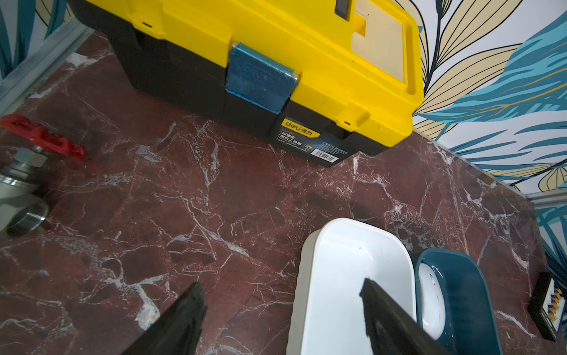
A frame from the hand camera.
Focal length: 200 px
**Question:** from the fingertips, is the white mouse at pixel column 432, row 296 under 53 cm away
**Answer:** yes

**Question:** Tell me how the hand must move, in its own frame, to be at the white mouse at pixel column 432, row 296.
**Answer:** 24.7 cm to the right, 22.6 cm down, 14.7 cm forward

